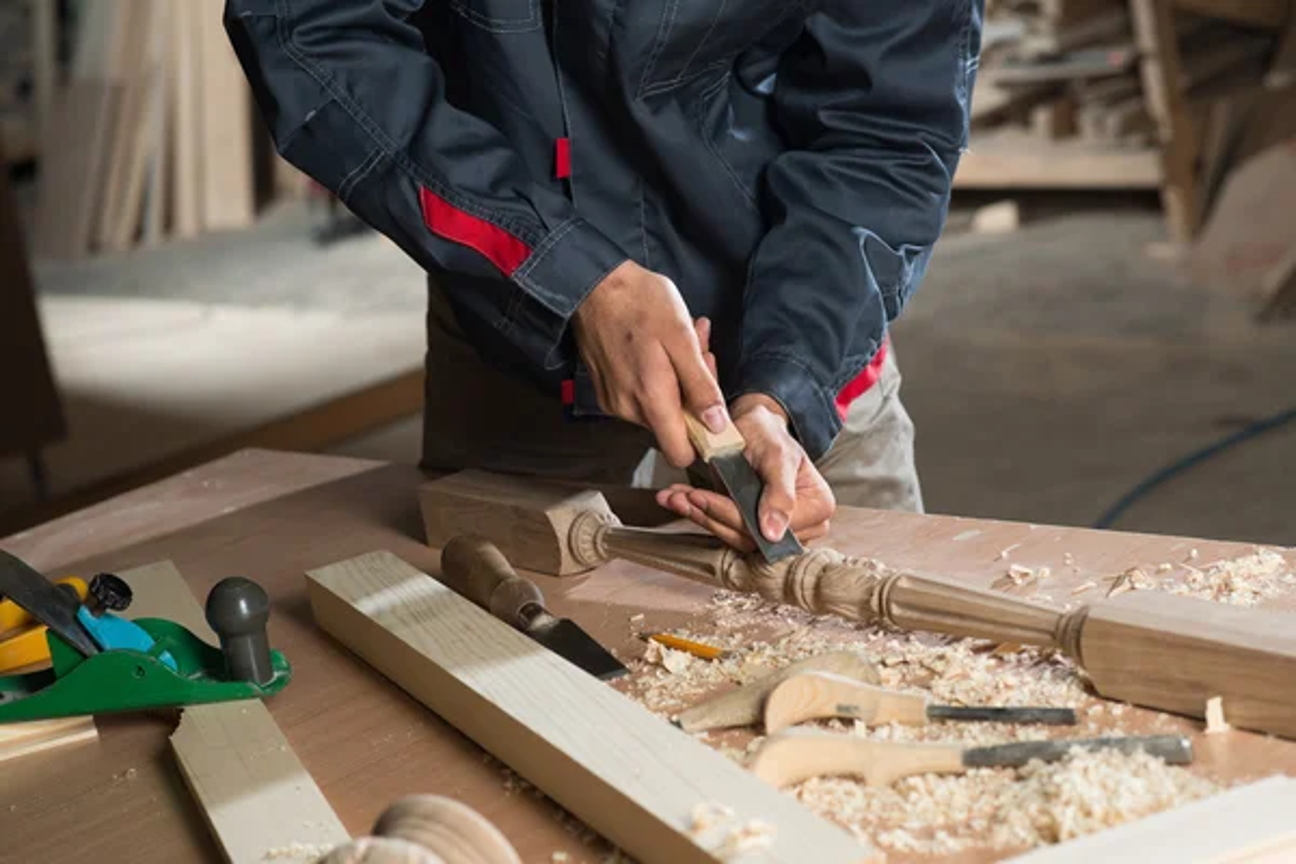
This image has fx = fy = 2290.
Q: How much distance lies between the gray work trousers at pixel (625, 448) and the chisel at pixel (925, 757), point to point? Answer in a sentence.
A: They're about 0.76 meters apart.
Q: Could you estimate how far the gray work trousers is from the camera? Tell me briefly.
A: 2.04 meters or so.
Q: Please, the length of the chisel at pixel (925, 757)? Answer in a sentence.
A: I'd guess 0.25 meters.
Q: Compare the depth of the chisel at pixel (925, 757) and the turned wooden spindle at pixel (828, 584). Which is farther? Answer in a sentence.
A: The turned wooden spindle is the more distant one.
